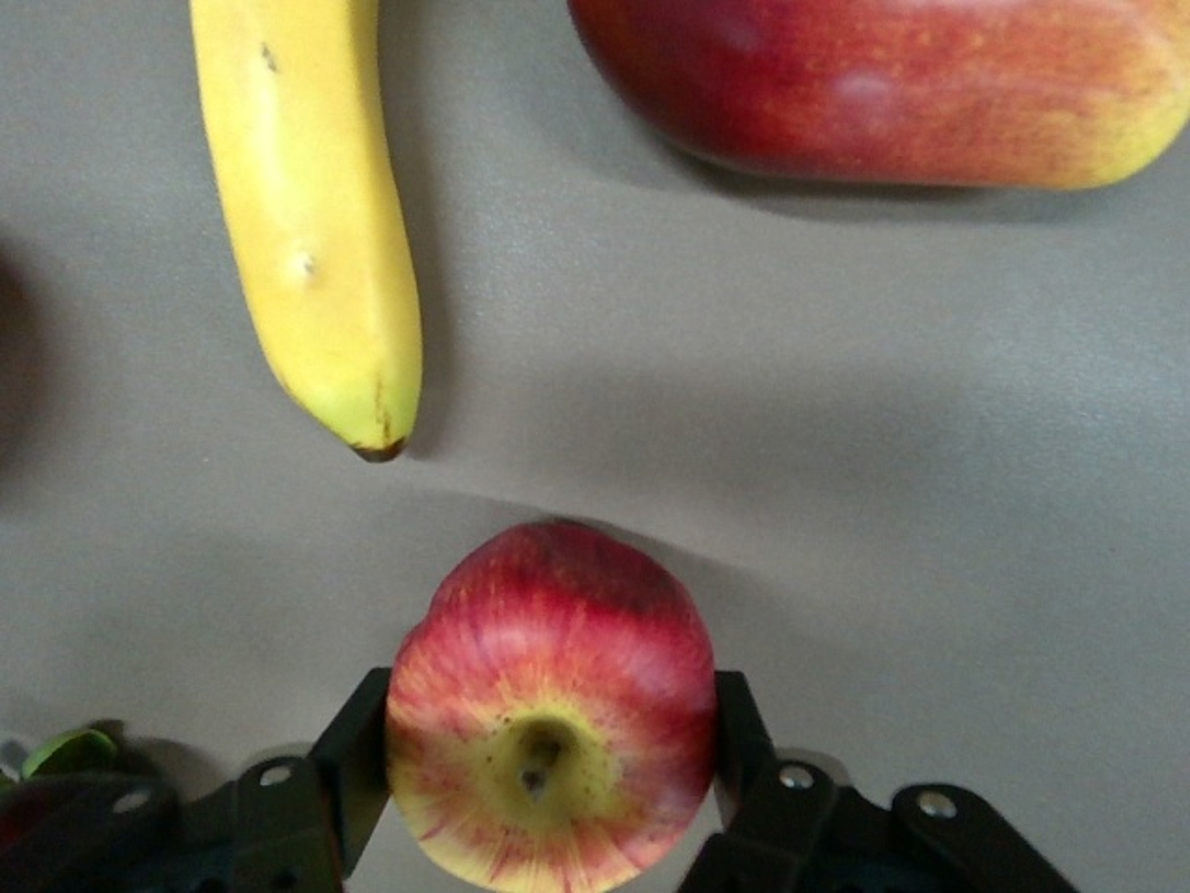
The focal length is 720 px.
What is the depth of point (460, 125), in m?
0.17
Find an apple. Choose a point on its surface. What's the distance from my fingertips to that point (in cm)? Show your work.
Where the fingertips would meet: at (555, 727), depth ≈ 16.4 cm
Apple: at (551, 707), depth ≈ 13.0 cm
Forward = object depth − fingertip depth = 13.0 − 16.4 = -3.4 cm
Right of the fingertips ≈ 0.1 cm
Down from the fingertips ≈ -1.7 cm
Distance = √(forward² + right² + down²) = √((-3.4)² + 0.1² + (-1.7)²) = 3.8 cm
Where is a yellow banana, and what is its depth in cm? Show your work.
Location: (287, 66)
Opposite edges: (232, 237), (400, 215)
Apparent span = √((400 − 232)² + (237 − 215)²) = 169 px
Physical span ≈ 3.4 cm
Depth = focal length × physical span ÷ apparent span = 720 × 3.4 ÷ 169 = 14.5 cm
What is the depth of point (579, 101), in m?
0.17
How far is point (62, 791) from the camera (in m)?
0.17
